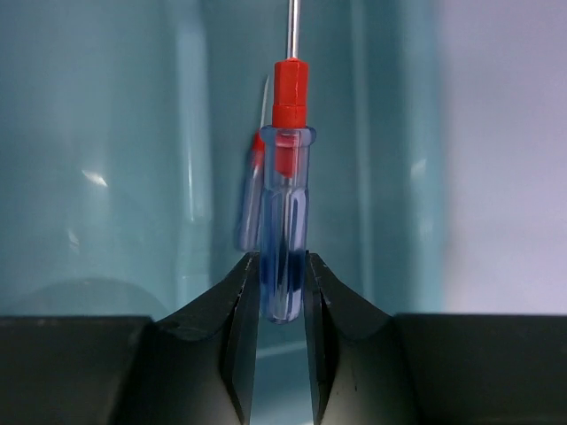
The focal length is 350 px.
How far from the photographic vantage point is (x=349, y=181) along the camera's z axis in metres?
0.233

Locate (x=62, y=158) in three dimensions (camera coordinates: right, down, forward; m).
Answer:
(-0.121, -0.029, 0.192)

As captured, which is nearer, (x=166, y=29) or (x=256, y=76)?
(x=166, y=29)

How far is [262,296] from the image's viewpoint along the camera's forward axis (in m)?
0.134

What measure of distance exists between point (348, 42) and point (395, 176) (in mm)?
97

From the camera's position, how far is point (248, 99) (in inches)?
8.87

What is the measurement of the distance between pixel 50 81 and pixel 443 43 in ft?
0.734

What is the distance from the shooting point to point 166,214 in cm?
20.1

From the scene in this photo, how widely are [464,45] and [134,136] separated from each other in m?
0.193

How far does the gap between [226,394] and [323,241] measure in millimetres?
177

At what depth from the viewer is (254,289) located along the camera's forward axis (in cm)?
11.2

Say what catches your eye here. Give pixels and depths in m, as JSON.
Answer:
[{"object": "screwdriver", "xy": [283, 221], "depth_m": 0.127}, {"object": "teal tray", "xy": [97, 177], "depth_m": 0.199}]

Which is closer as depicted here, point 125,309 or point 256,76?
point 125,309

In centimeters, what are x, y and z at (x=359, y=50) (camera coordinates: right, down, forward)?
(5.1, -10.5, 22.5)

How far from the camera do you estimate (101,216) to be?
19.7 centimetres

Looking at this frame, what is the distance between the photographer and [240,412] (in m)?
0.081

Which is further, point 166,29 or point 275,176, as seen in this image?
point 166,29

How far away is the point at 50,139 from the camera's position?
0.624ft
